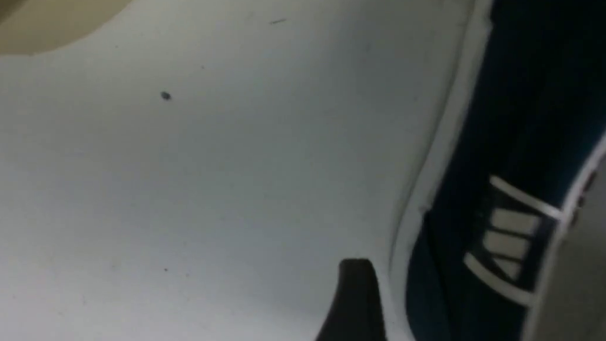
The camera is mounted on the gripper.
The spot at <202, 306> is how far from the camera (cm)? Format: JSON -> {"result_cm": 18.4}
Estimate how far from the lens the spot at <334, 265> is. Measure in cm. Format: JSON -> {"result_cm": 18.0}
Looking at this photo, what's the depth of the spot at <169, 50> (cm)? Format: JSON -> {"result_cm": 15.6}
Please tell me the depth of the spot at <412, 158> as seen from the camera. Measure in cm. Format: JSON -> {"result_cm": 16.9}
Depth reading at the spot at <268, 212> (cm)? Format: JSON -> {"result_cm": 17.3}
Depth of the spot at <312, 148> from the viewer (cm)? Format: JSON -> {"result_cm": 16.7}
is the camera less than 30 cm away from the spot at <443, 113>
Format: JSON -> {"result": true}
